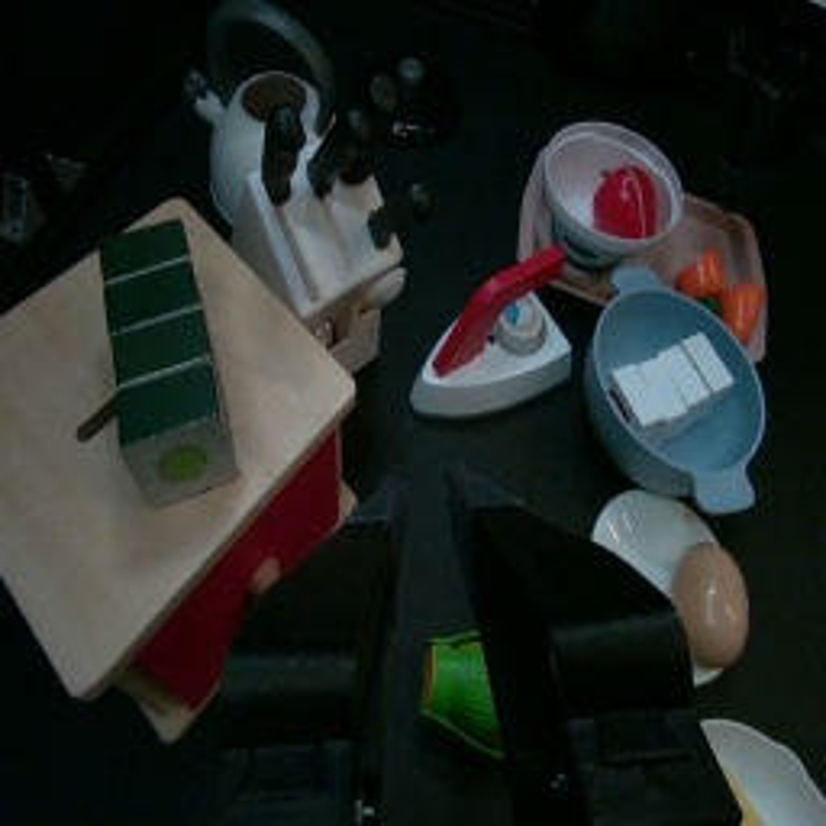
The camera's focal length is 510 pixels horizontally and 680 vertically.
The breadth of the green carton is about 3.7 cm.
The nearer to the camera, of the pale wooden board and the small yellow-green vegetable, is the pale wooden board.
